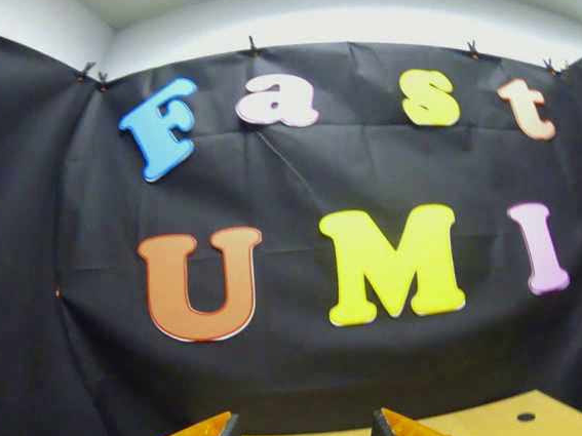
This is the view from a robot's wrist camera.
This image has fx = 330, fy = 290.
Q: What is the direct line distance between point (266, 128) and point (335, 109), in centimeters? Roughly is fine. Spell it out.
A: twenty-one centimetres
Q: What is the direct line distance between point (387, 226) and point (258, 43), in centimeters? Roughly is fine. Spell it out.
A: eighty-eight centimetres
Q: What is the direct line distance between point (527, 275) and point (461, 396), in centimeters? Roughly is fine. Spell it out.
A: forty-four centimetres
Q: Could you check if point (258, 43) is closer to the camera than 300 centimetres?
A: yes
